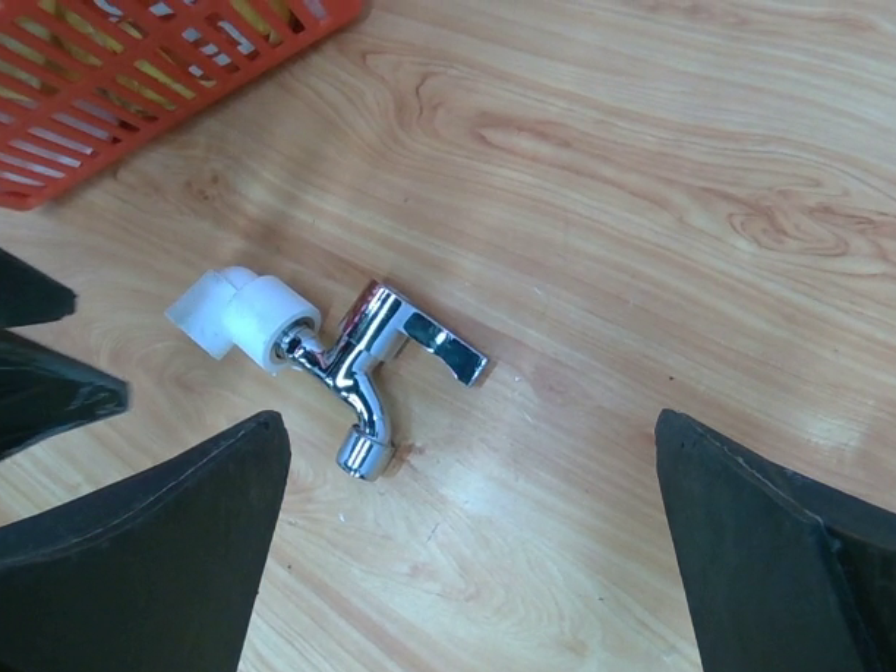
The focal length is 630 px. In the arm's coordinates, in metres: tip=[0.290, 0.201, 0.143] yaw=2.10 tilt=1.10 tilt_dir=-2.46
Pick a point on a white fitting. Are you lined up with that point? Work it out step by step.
White fitting: at (239, 308)
Going straight down, the gripper lands at: (554, 447)
Error right in the image ~ -0.136 m
Error up in the image ~ 0.065 m
Image right, in the arm's axes = (cos(yaw), sin(yaw)) = (cos(2.10), sin(2.10)) = (-0.505, 0.863)
Image up, in the arm's axes = (-sin(yaw), cos(yaw)) = (-0.863, -0.505)
Move = error right * image right + error up * image up = -0.136 * (-0.505, 0.863) + 0.065 * (-0.863, -0.505) = (0.013, -0.150) m
Goal = tip + move = (0.290, 0.201) + (0.013, -0.150) = (0.303, 0.051) m
Length of the move = sqrt(0.013**2 + (-0.150)**2) = 0.151 m
Lined up (within 0.02 m)? 0.151 >= 0.02, so no
